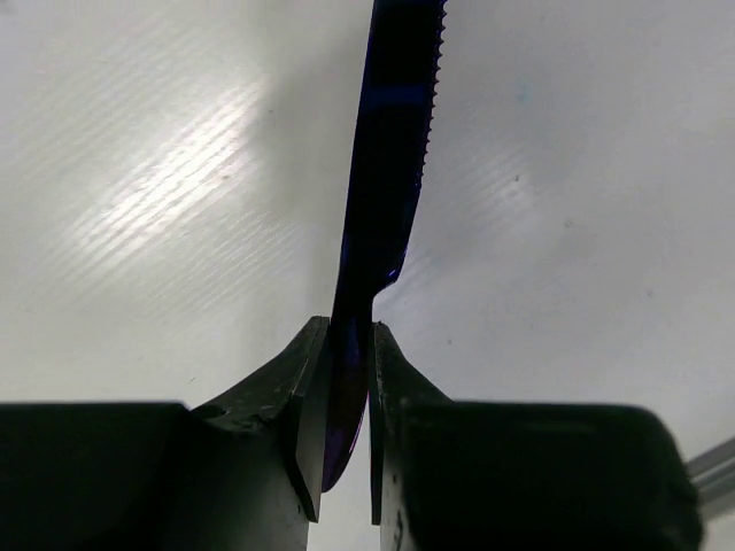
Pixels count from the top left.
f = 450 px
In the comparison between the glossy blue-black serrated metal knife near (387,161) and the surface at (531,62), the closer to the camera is the glossy blue-black serrated metal knife near (387,161).
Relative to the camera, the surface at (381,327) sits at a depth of 5 in.
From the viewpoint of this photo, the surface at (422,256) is 8 in away.
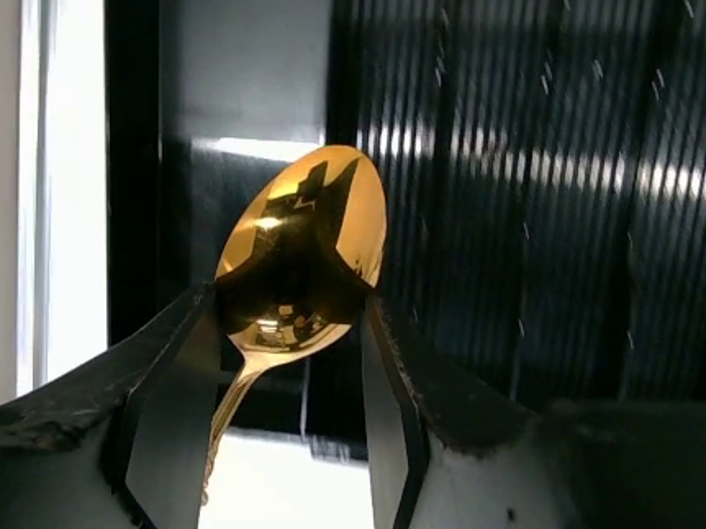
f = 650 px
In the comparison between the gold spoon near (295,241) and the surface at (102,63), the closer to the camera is the gold spoon near (295,241).
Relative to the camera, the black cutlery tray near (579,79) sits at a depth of 10 in.
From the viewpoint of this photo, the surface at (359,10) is 11 in away.
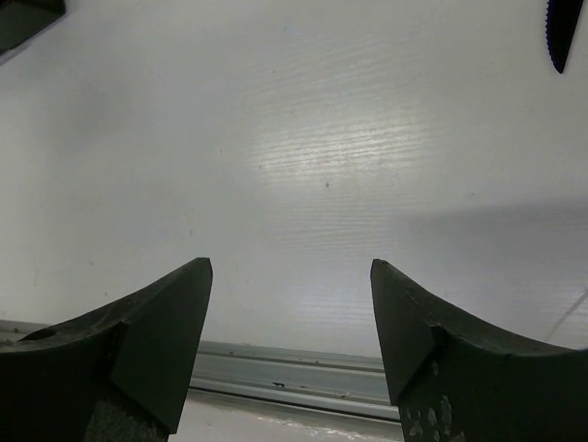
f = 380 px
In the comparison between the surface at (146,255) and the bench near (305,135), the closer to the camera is the bench near (305,135).
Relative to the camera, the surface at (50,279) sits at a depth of 19 in.
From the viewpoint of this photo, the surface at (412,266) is 10 in away.
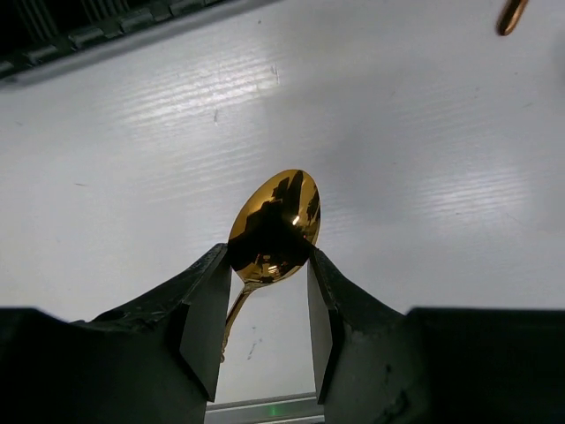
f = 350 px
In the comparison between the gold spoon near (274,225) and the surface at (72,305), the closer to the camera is the gold spoon near (274,225).
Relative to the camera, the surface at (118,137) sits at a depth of 10 in.
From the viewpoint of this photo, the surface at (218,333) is 5 in away.
